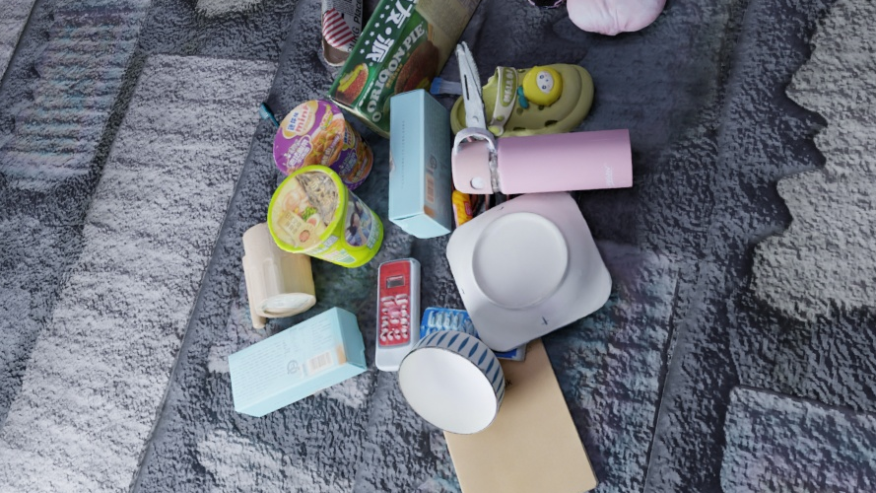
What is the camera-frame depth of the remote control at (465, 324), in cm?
102.6
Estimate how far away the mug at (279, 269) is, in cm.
118.3
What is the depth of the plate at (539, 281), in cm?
100.3
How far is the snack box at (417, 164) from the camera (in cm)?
112.9
